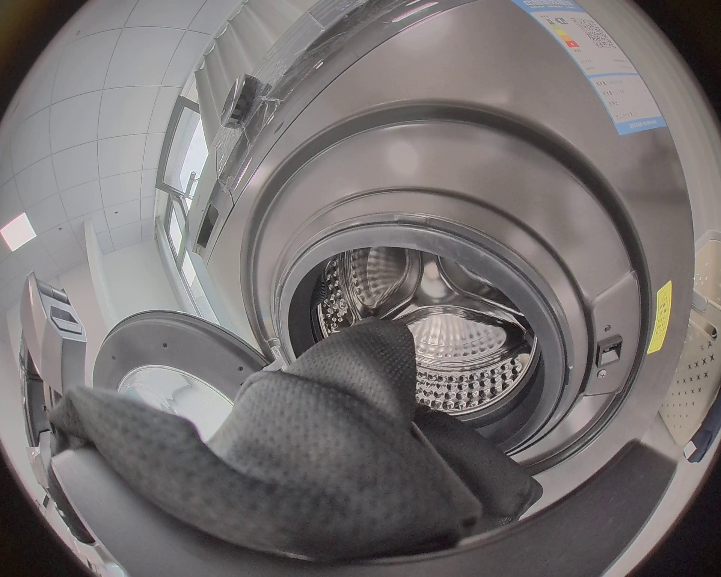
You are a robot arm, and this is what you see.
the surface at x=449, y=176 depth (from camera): 10.3 cm
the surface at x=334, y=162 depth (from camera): 13.3 cm
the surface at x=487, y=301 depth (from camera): 37.7 cm
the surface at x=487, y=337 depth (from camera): 40.9 cm
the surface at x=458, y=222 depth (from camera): 11.0 cm
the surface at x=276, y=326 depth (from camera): 25.4 cm
